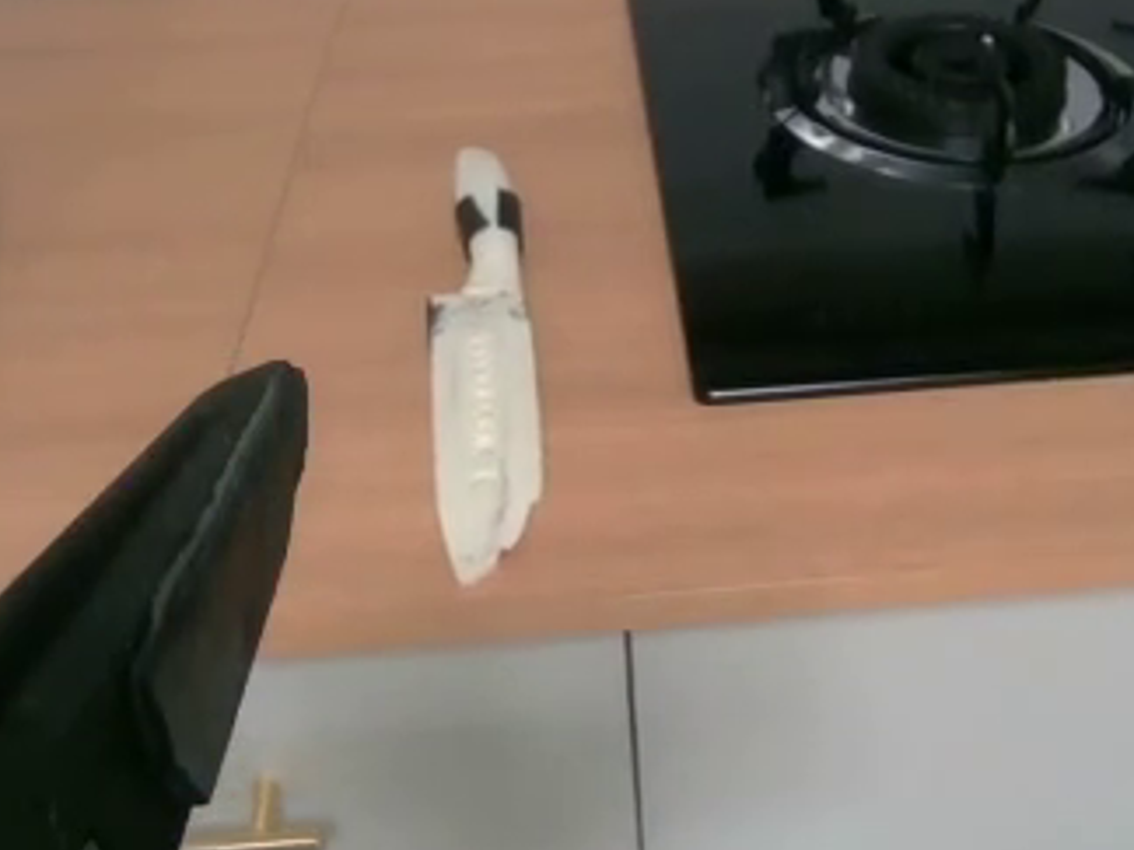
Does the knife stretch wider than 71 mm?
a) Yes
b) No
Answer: b)
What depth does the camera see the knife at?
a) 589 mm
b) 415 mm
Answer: b)
